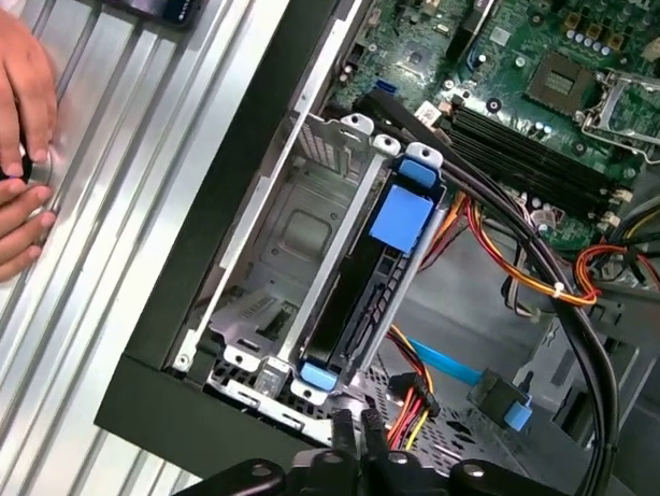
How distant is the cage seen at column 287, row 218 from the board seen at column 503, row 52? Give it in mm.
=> About 215 millimeters.
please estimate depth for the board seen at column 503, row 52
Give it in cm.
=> Depth: 33.0 centimeters.
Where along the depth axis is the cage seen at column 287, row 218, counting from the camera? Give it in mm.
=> 352 millimeters.
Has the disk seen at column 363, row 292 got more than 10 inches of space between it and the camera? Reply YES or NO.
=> NO
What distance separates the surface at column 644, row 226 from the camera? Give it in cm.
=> Somewhere near 32.9 centimeters.
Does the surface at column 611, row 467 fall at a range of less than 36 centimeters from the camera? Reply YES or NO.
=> YES
